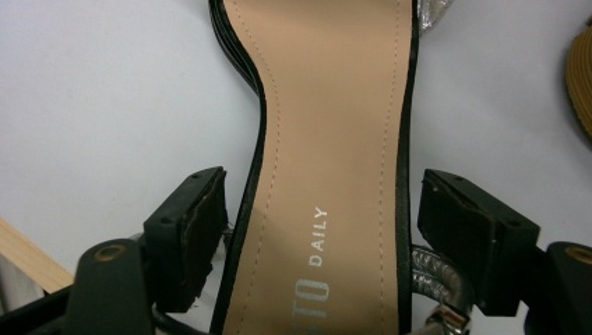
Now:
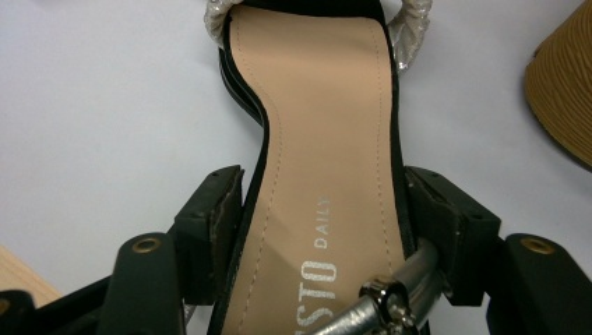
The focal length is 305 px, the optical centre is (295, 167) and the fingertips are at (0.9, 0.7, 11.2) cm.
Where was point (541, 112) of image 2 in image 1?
[578, 96]
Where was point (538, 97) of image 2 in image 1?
[580, 76]
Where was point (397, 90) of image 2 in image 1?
[415, 57]
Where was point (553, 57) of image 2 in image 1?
out of view
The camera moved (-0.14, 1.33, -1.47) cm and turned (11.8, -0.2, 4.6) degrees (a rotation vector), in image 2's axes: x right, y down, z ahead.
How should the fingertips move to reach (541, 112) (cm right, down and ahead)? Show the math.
Match in image 1: (578, 96)
Lens distortion: small
Corrected for the turn = (578, 96) rotated by (-11.8, 0.2, -4.6) degrees = (567, 138)
Disparity in x = 567 - 541 = 26 px
Pixels from centre = 567 - 295 = 272 px
Depth = (focal length * move right - pixels from centre * move ahead) / disparity = (305 * (-0.14) - 272 * (-1.47)) / 26 = (-42.7 - (-399.84)) / 26 = 357.14 / 26 = 13.7 cm
Right of the camera: about 11.2 cm
Down from the camera: about -2.5 cm
Offset = (right, down, depth) - fingertips = (11.2, -2.5, 13.7) - (0.9, 0.7, 11.2) = (10.3, -3.2, 2.5) cm
Would the fingertips close on that exact spot? no
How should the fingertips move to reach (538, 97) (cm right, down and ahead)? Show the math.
Match in image 1: (580, 76)
Lens distortion: small
Corrected for the turn = (580, 76) rotated by (-11.8, 0.2, -4.6) degrees = (564, 120)
Disparity in x = 564 - 538 = 26 px
Pixels from centre = 564 - 295 = 269 px
Depth = (focal length * move right - pixels from centre * move ahead) / disparity = (305 * (-0.14) - 269 * (-1.47)) / 26 = (-42.7 - (-395.43)) / 26 = 352.73 / 26 = 13.6 cm
Right of the camera = (x - centre x) * depth / focal length = (538 - 295) * 13.6 / 305 = 10.8 cm
Down from the camera = (y - centre y) * depth / focal length = (97 - 167) * 13.6 / 305 = -3.1 cm
Offset = (right, down, depth) - fingertips = (10.8, -3.1, 13.6) - (0.9, 0.7, 11.2) = (9.9, -3.8, 2.4) cm
Would the fingertips close on that exact spot? no
